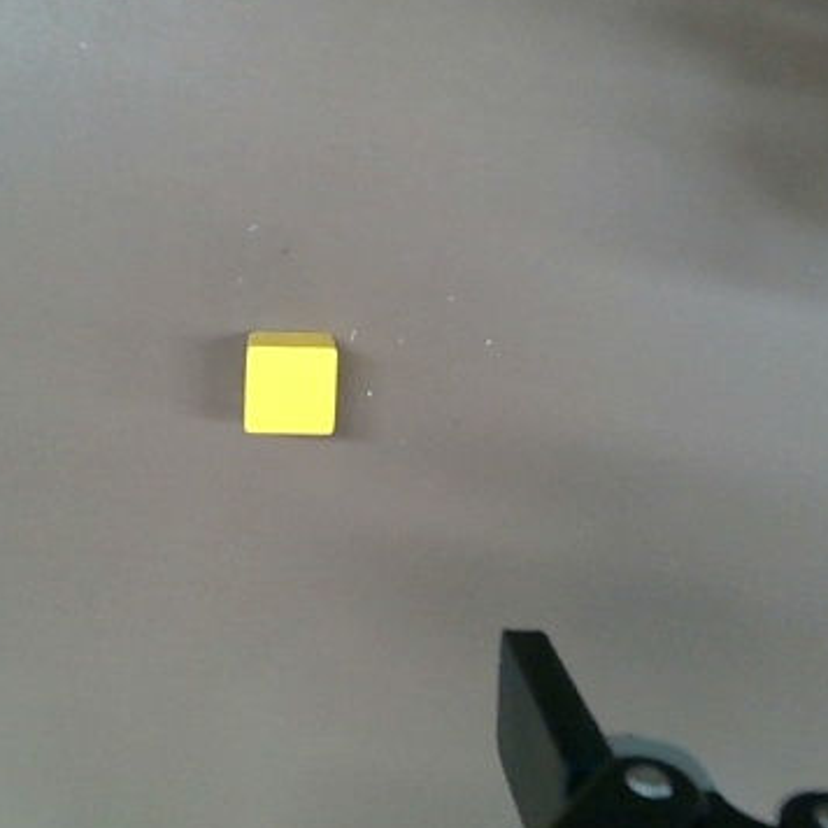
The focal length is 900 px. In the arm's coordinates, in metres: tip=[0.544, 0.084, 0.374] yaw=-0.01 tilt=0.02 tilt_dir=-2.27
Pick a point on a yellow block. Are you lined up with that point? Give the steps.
Yellow block: at (289, 366)
Spot straight below the gripper: (284, 356)
Offset right in the image: about 0.003 m
Offset up in the image: about -0.006 m
Image right, in the arm's axes = (cos(yaw), sin(yaw)) = (cos(-0.01), sin(-0.01)) = (1.000, -0.010)
Image up, in the arm's axes = (-sin(yaw), cos(yaw)) = (0.010, 1.000)
Move = offset right * image right + offset up * image up = 0.003 * (1.000, -0.010) + (-0.006) * (0.010, 1.000) = (0.003, -0.006) m
New position = tip + move = (0.544, 0.084) + (0.003, -0.006) = (0.547, 0.078) m
Length of the move = sqrt(0.003^2 + (-0.006)^2) = 0.007 m
Lined up (within 0.02 m)? 0.007 < 0.02, so yes
